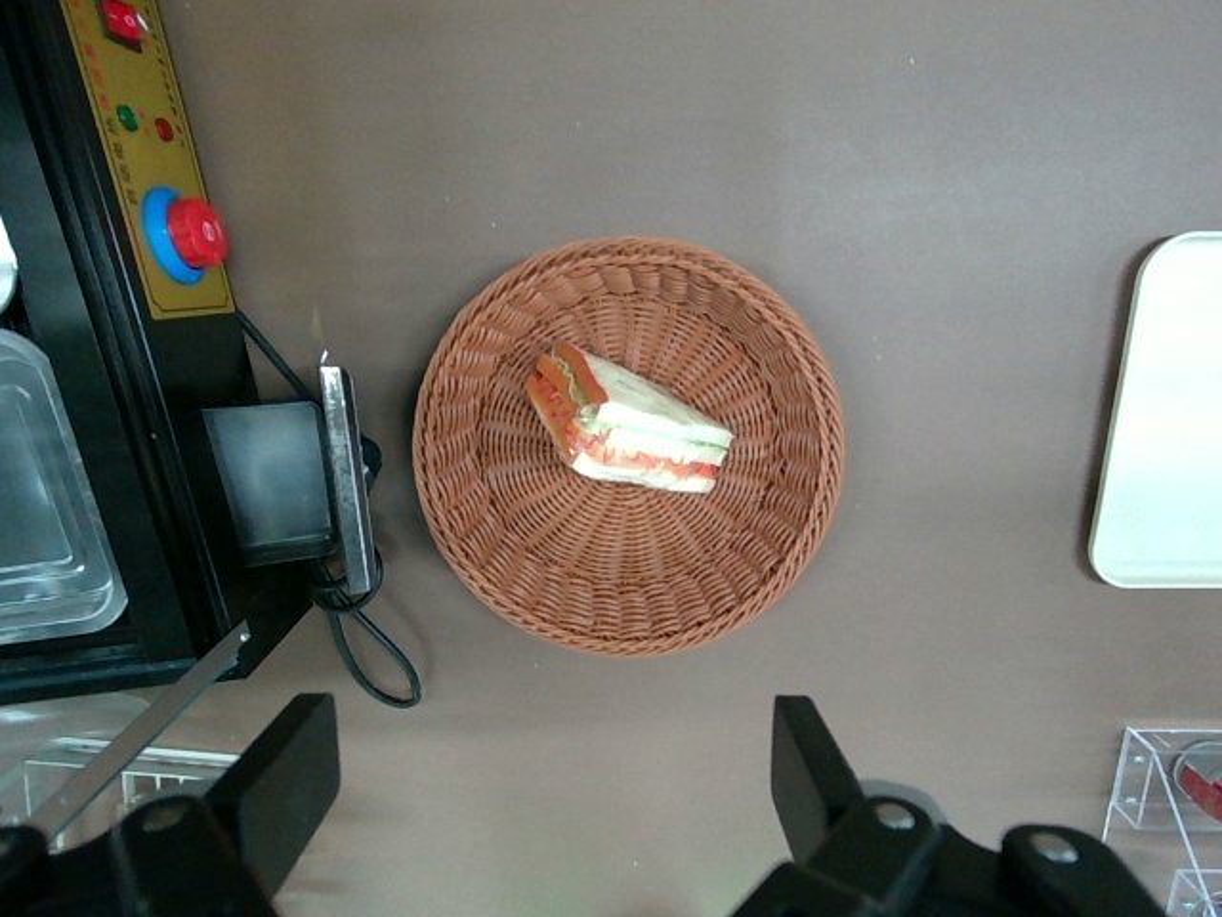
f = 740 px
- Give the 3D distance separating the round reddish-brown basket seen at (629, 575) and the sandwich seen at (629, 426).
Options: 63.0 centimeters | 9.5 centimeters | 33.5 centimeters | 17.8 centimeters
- 17.8 centimeters
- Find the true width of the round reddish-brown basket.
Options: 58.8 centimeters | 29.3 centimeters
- 29.3 centimeters
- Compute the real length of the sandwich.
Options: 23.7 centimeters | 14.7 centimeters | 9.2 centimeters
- 14.7 centimeters
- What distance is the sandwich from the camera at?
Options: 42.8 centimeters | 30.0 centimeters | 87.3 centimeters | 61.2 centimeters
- 42.8 centimeters
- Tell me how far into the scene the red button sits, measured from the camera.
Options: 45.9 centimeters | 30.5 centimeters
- 45.9 centimeters
